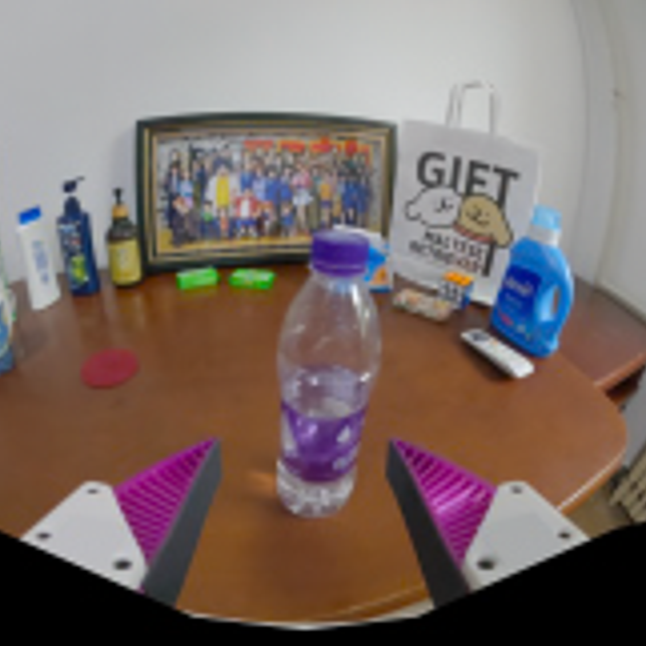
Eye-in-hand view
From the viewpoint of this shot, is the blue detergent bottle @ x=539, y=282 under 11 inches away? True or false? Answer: False
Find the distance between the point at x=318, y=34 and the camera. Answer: That's 24.3 inches.
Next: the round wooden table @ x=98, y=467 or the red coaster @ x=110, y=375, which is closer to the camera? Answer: Closer: the round wooden table
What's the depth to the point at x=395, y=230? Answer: Close to 29.0 inches.
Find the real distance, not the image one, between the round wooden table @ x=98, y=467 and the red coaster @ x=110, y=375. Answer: Roughly 6.2 inches in a straight line.
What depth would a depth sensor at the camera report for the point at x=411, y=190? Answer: Roughly 26.8 inches.
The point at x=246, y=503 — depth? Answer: The camera is 11.0 inches from the point at x=246, y=503.
